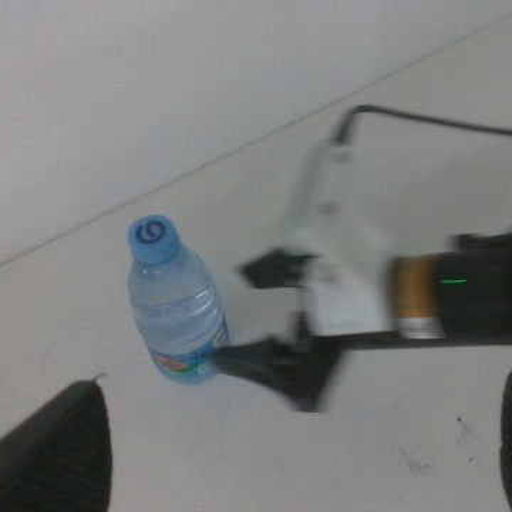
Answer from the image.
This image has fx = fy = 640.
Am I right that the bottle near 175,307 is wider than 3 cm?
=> yes
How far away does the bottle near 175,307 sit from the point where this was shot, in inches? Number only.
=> 17.1
